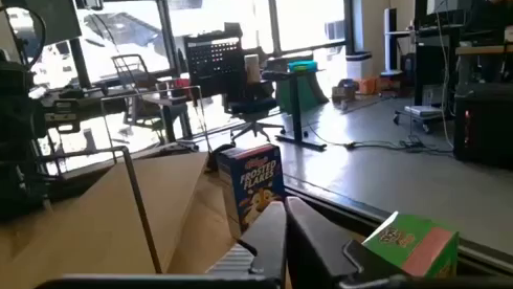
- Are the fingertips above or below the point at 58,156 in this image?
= below
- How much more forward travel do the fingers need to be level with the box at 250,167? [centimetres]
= 28.7
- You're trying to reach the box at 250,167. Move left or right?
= left
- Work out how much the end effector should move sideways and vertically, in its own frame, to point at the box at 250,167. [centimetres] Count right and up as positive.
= -1.4, -10.7
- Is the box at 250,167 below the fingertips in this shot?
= no
